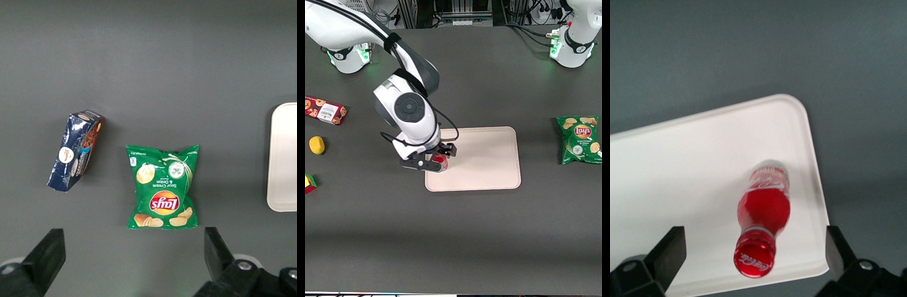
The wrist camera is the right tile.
Q: Is the small slim all-red coke bottle near (760, 232) less than 0.4in from the gripper's fingertips?
A) No
B) Yes
A: A
